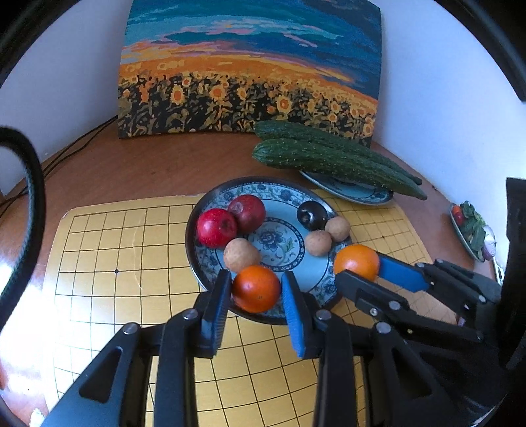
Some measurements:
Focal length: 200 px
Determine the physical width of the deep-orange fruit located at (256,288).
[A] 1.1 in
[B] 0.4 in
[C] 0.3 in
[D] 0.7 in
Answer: [A] 1.1 in
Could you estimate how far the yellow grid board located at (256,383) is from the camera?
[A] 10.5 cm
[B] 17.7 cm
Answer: [A] 10.5 cm
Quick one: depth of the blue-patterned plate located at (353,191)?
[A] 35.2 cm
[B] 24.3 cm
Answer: [B] 24.3 cm
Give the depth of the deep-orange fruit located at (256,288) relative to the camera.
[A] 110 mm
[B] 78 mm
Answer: [A] 110 mm
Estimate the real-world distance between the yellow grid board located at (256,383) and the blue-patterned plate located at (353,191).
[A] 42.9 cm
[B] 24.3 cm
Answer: [B] 24.3 cm
